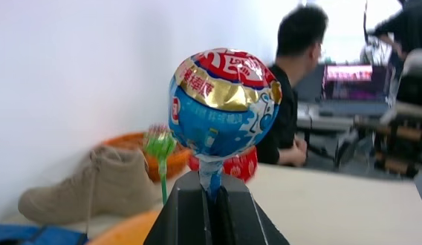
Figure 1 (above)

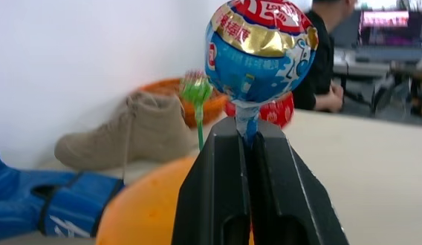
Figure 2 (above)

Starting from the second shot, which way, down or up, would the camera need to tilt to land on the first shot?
up
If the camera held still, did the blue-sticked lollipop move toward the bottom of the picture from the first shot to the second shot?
no
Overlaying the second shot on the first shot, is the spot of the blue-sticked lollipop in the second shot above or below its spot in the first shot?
above
